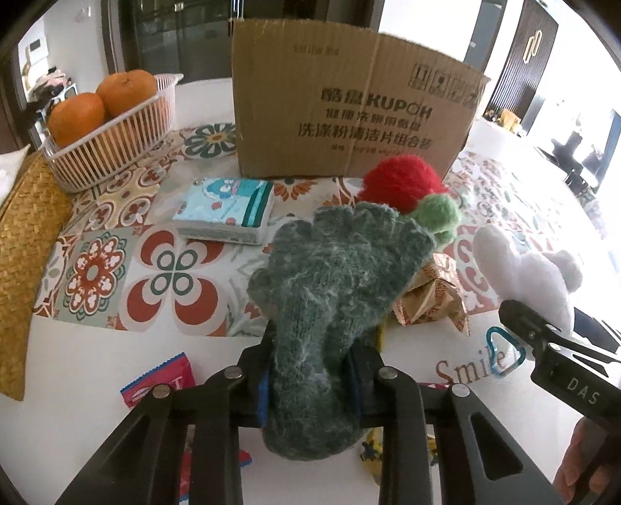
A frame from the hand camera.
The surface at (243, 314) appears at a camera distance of 15.5 centimeters.
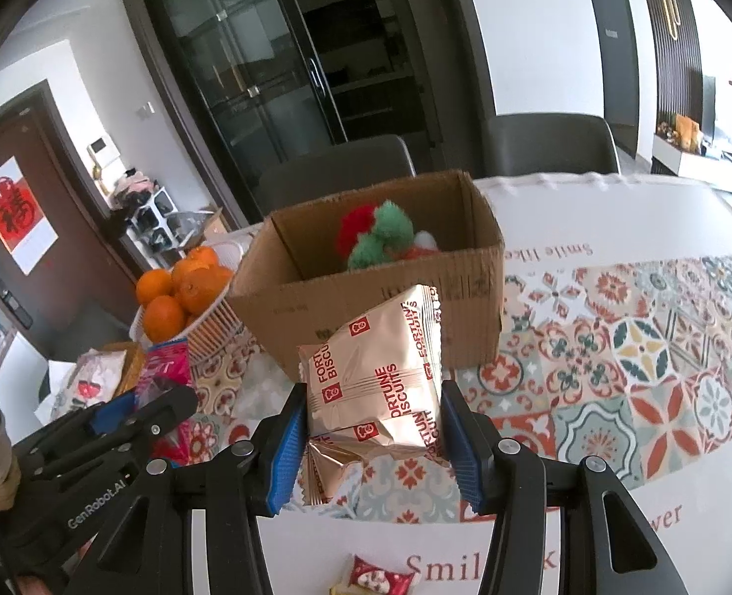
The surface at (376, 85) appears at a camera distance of 254.0 centimeters.
